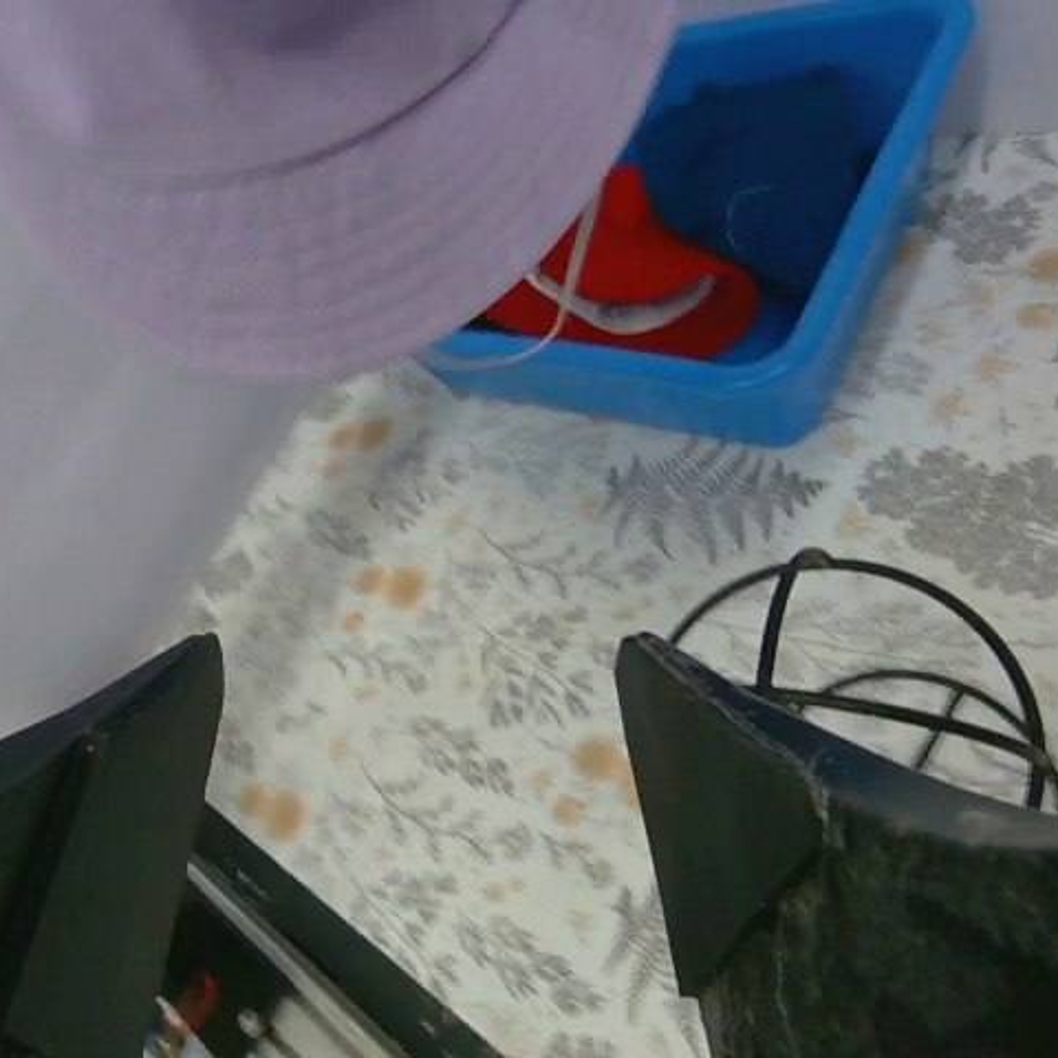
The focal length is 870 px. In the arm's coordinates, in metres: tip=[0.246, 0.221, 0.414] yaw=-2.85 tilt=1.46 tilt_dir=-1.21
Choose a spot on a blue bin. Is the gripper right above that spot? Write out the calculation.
Blue bin: at (765, 391)
Spot straight below the gripper: (831, 941)
Error right in the picture: about 0.045 m (measured parallel to the ground, though from here the point appears left of the landing spot)
Error up in the picture: about 0.279 m
Picture right, in the arm's axes = (cos(yaw), sin(yaw)) = (cos(-2.85), sin(-2.85)) = (-0.958, -0.287)
Picture up, in the arm's axes = (-sin(yaw), cos(yaw)) = (0.287, -0.958)
Move = error right * picture right + error up * picture up = 0.045 * (-0.958, -0.287) + 0.279 * (0.287, -0.958) = (0.037, -0.280) m
New position = tip + move = (0.246, 0.221) + (0.037, -0.280) = (0.283, -0.059) m
Length of the move = sqrt(0.037^2 + (-0.280)^2) = 0.282 m
Lined up (within 0.02 m)? 0.282 >= 0.02, so no
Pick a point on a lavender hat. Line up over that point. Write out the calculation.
Lavender hat: at (292, 186)
Spot straight below the gripper: (831, 941)
Error right in the picture: about -0.022 m
Error up in the picture: about 0.115 m
Picture right, in the arm's axes = (cos(yaw), sin(yaw)) = (cos(-2.85), sin(-2.85)) = (-0.958, -0.287)
Picture up, in the arm's axes = (-sin(yaw), cos(yaw)) = (0.287, -0.958)
Move = error right * picture right + error up * picture up = -0.022 * (-0.958, -0.287) + 0.115 * (0.287, -0.958) = (0.054, -0.104) m
New position = tip + move = (0.246, 0.221) + (0.054, -0.104) = (0.300, 0.117) m
Length of the move = sqrt(0.054^2 + (-0.104)^2) = 0.117 m
Lined up to begin with (within 0.02 m)? 0.117 >= 0.02, so no
